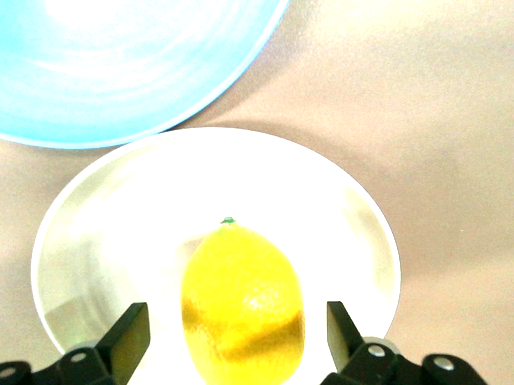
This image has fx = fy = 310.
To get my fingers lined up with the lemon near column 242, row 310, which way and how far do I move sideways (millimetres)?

right: 4 millimetres

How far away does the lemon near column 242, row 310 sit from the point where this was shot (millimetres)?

approx. 127 millimetres

